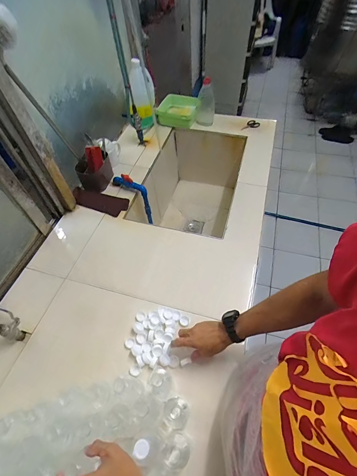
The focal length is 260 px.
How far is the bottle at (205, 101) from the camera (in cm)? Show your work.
Edge pixels: (209, 77), (202, 125)
True size ≈ 23.7 cm
Apparent size = sqrt((209 - 202)^2 + (125 - 77)^2) = 49 px
Depth = focal length * true size / apparent size = 260 * 23.7 / 49 = 125.8 cm
